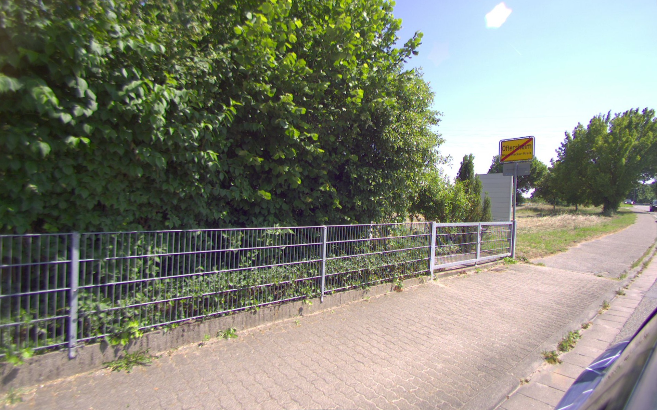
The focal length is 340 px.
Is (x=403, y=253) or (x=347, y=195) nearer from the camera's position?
(x=347, y=195)

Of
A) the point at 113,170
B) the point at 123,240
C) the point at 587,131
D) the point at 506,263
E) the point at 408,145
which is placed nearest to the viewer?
the point at 113,170

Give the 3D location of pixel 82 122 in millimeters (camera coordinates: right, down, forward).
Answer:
(-1766, -556, 2488)

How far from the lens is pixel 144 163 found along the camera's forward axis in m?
2.77

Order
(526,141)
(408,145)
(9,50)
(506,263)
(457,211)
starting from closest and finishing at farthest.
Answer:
(9,50), (408,145), (506,263), (457,211), (526,141)

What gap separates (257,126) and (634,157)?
177 ft

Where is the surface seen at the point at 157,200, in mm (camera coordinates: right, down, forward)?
(-1553, -8, 3169)

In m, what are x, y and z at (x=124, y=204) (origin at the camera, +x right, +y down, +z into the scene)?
(-1.71, 0.03, 2.91)

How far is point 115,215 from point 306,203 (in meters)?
2.32

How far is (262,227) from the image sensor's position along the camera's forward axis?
407 cm

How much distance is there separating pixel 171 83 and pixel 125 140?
725 millimetres

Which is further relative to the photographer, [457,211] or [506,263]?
[457,211]

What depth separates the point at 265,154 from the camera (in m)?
4.25

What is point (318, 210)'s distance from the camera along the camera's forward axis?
4983mm

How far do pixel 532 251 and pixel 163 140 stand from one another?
370 inches

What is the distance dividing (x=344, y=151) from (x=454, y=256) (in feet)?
13.0

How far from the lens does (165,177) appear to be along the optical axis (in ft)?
10.3

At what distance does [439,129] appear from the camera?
5839mm

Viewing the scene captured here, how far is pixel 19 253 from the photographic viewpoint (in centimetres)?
255

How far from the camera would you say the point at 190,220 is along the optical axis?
375 centimetres

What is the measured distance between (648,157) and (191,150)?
5336cm

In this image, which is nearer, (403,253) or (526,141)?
(403,253)

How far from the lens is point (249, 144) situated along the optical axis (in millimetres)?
3828
